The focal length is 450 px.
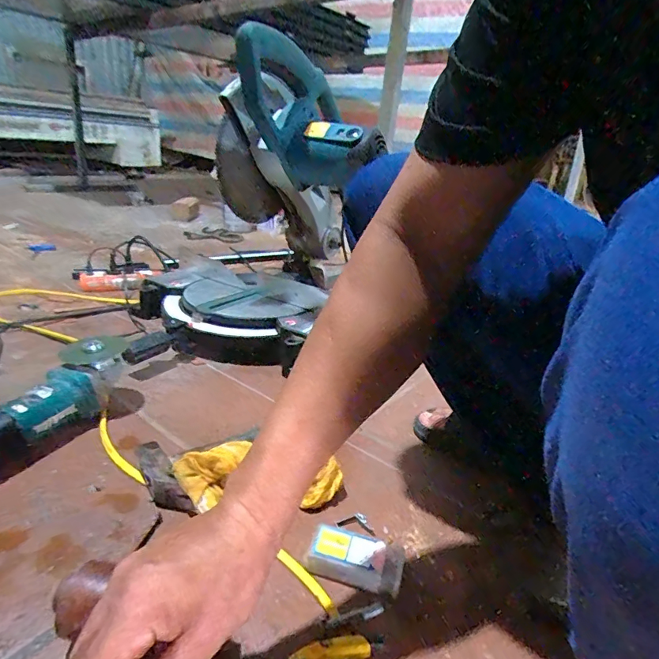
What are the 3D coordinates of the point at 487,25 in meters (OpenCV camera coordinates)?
(0.089, -0.170, 0.250)

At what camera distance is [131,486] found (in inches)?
20.54

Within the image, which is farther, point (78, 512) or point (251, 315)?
point (251, 315)

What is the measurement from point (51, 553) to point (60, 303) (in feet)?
2.375

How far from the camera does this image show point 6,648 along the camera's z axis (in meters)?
0.354

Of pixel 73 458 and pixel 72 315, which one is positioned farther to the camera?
pixel 72 315

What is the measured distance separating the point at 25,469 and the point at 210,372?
0.317 metres

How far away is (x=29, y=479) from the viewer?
51.5cm

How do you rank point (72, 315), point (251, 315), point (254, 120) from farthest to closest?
1. point (72, 315)
2. point (251, 315)
3. point (254, 120)

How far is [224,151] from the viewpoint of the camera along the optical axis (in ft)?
2.574

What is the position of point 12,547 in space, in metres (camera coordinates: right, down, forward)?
(-0.306, 0.210, 0.432)

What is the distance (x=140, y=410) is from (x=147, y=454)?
0.523ft

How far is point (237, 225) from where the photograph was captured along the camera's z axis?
6.576 feet

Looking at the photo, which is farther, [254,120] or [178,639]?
[254,120]

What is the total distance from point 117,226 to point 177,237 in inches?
14.73

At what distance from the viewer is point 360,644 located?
362mm

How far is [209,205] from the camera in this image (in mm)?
2178

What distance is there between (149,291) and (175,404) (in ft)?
1.202

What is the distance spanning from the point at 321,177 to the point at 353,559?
2.332 feet

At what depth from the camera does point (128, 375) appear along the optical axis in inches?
29.71

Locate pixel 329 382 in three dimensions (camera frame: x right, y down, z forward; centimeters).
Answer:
(0.0, 3.9, 32.6)

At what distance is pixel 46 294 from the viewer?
3.409 ft

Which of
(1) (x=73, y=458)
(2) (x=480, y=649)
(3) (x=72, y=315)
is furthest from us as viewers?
(3) (x=72, y=315)
